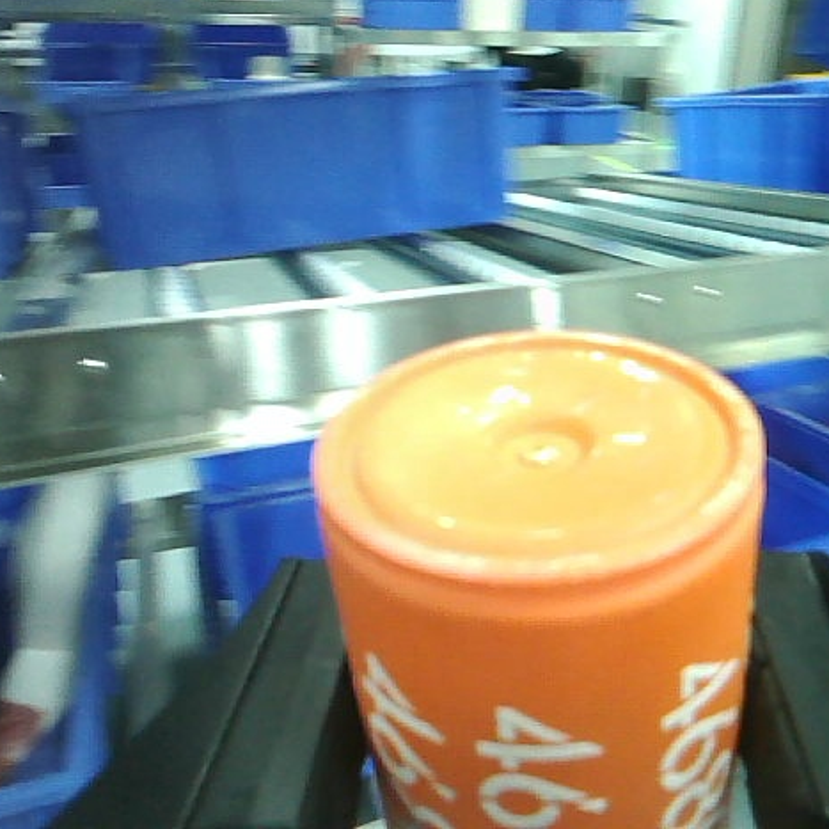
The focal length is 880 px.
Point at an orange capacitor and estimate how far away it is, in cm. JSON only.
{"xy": [538, 512], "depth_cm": 7.8}
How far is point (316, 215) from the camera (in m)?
0.912
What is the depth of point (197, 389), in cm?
62.1
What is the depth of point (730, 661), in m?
0.084
